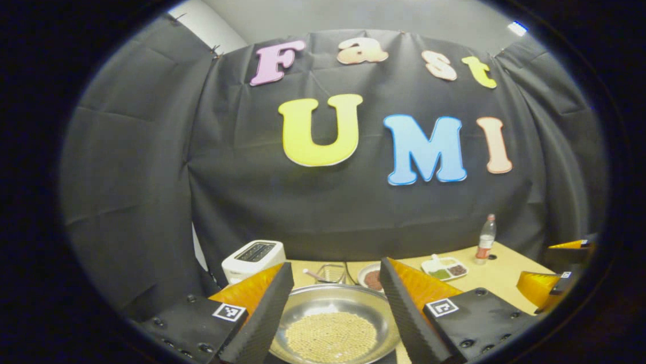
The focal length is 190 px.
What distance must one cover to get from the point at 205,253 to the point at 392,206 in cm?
98.7

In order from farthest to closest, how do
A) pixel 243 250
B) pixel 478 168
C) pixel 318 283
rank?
pixel 478 168 > pixel 243 250 > pixel 318 283

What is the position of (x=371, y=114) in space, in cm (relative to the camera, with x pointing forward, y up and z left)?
(68.0, 31.3, -19.5)

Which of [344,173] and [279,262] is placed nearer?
[279,262]

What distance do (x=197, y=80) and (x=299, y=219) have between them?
1.063 m

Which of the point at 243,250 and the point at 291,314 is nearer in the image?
the point at 291,314

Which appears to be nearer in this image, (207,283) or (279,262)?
(279,262)

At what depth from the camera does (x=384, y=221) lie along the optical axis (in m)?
0.683

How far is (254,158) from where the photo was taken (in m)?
0.732

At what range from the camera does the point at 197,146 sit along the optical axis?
0.760 metres

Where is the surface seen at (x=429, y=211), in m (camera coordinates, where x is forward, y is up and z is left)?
(0.652, -0.138, -0.433)

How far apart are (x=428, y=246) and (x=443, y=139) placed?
0.526m

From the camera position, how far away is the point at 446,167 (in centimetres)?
64.3

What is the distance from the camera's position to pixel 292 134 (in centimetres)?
71.5

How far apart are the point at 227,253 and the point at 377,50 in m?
1.389

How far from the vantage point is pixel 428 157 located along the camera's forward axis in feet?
2.149

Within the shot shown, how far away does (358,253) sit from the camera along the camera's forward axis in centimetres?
70.2

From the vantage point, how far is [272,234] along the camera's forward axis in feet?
2.437

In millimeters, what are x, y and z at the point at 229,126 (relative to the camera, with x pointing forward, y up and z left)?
(745, 292, 436)

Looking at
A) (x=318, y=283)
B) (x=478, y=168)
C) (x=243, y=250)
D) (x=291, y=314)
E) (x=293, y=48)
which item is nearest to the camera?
(x=291, y=314)

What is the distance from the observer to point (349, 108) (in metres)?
0.688

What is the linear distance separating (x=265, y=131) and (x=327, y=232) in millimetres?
540

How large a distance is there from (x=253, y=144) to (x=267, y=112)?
0.169 m
